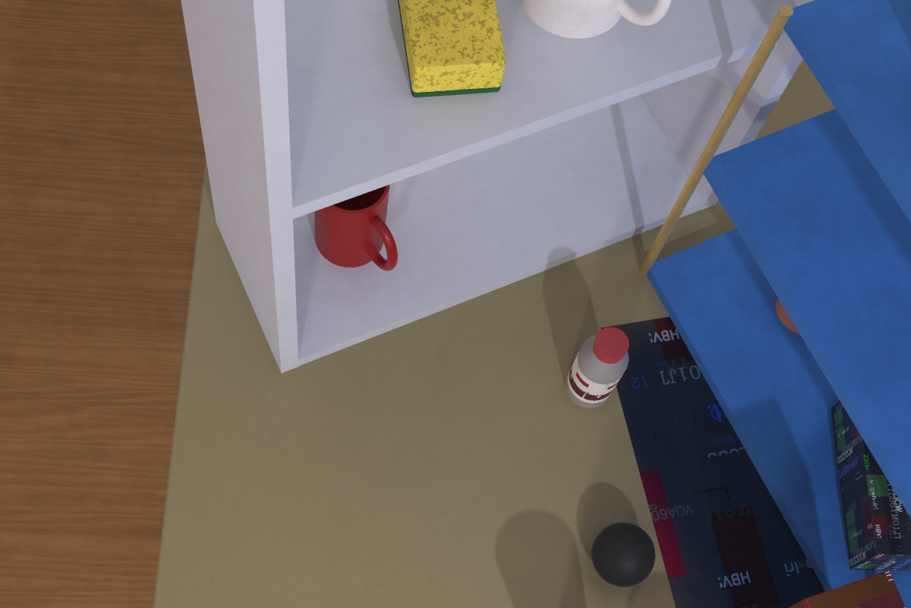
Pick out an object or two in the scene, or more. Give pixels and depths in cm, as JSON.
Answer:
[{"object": "ball", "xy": [623, 554], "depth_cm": 113.5}]

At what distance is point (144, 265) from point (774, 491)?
1.374 meters

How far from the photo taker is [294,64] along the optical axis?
985mm

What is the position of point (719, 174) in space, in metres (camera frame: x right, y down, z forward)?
(0.221, -0.109, 1.097)

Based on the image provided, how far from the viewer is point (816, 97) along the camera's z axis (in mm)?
1411

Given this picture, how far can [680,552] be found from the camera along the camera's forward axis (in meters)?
1.197

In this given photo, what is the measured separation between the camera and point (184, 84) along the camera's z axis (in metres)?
2.429

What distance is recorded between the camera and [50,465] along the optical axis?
2.124m

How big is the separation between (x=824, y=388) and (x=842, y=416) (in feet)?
0.147

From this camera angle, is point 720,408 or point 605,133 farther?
point 605,133

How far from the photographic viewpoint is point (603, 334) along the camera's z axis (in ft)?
3.780

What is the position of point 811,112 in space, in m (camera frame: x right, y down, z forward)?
(0.381, -0.205, 1.402)

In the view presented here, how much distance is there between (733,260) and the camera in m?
1.305

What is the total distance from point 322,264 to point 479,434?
0.729ft

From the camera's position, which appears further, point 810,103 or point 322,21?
point 810,103

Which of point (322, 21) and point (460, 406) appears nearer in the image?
point (322, 21)

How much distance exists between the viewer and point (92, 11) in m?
2.472

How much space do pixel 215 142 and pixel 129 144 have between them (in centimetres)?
136.9
